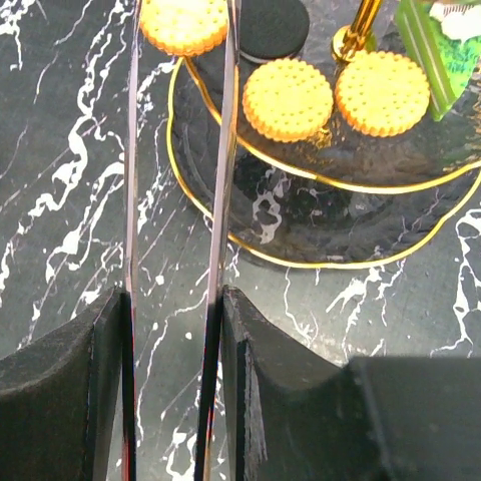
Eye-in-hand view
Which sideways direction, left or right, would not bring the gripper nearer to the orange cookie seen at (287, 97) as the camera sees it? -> Left.
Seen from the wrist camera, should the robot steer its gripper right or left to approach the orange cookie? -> Right.
